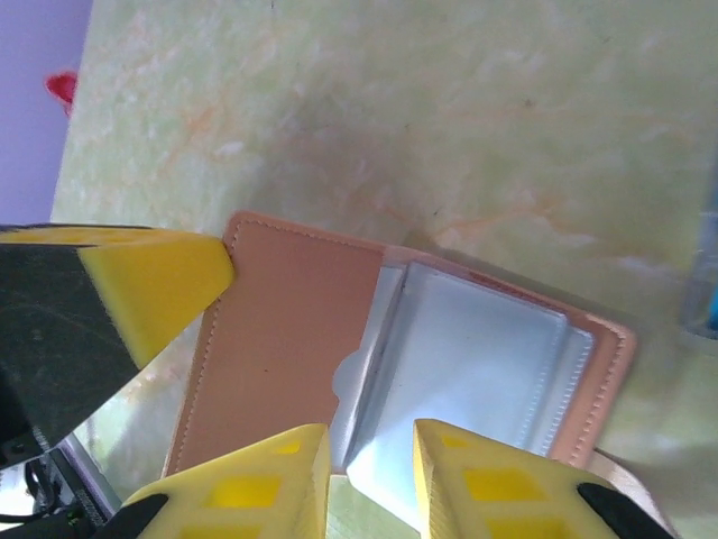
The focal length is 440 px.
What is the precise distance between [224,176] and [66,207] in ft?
0.89

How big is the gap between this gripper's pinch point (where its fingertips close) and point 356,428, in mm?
88

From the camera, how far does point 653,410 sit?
13.1cm

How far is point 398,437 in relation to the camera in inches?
6.60

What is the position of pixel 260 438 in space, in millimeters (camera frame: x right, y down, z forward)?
(-35, 57, 148)

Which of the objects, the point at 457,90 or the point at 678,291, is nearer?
the point at 678,291

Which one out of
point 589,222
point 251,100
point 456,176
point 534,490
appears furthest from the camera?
point 251,100

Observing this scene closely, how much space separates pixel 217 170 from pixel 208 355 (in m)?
0.18

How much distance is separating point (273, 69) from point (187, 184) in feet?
0.33

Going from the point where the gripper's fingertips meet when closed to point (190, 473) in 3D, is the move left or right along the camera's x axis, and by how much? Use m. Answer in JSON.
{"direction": "left", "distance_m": 0.030}

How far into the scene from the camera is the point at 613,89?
0.14 metres

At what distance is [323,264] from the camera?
0.466 feet

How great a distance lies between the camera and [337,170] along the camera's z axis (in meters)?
0.22

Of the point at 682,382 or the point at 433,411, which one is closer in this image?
the point at 682,382

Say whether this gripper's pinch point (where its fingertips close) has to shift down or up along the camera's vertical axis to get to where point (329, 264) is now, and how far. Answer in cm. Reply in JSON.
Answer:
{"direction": "up", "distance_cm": 3.8}

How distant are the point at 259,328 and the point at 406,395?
2.51 inches

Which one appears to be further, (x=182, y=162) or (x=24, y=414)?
(x=182, y=162)

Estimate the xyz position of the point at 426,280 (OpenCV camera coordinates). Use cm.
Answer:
(2.5, 0.4, 16.7)

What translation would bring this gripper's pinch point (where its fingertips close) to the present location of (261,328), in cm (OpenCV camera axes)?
(-3.4, -1.8, 4.8)

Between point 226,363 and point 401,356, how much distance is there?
6.6 cm

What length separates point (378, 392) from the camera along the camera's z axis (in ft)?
0.57

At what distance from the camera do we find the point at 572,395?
0.14 metres

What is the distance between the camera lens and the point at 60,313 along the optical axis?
10.9cm

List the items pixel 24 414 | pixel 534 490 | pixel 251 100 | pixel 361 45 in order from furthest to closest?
pixel 251 100, pixel 361 45, pixel 24 414, pixel 534 490

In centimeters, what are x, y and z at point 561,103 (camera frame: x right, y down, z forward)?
(7.2, -6.0, 15.5)

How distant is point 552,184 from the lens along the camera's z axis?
0.15m

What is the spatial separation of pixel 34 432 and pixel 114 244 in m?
0.05
